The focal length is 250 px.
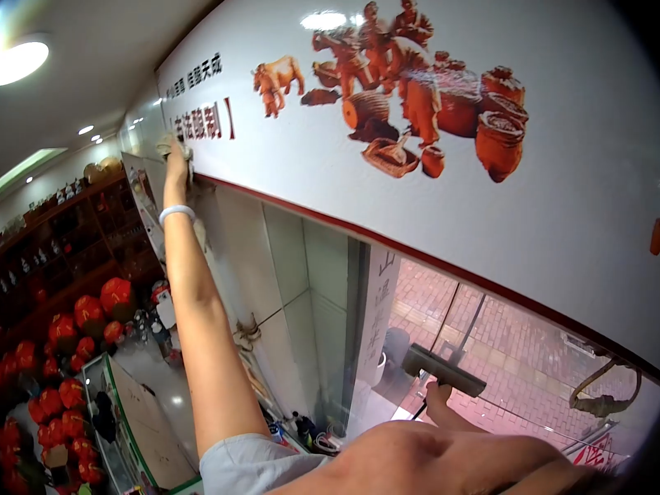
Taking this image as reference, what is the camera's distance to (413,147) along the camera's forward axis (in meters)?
0.139

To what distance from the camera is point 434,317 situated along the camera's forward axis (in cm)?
309.8

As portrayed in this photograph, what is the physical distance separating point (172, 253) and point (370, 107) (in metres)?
0.294

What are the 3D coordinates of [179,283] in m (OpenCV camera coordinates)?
(-0.183, 0.045, 0.268)

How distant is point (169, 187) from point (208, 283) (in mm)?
192

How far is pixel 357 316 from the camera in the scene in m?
0.896

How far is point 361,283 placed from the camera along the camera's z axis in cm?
80.2

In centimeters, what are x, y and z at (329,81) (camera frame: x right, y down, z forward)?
(0.2, -11.8, 15.2)

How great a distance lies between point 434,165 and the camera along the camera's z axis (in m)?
0.135

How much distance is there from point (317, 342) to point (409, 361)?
0.700 m

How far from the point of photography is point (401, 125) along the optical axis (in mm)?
137

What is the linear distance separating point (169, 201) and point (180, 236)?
88 millimetres

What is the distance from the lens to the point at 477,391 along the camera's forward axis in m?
0.428

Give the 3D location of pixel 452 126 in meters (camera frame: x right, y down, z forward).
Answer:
(0.070, -0.067, 0.118)

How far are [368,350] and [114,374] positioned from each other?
1.979 meters

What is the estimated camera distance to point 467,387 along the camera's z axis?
1.474 feet

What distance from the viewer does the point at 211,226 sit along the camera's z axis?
58.5 cm
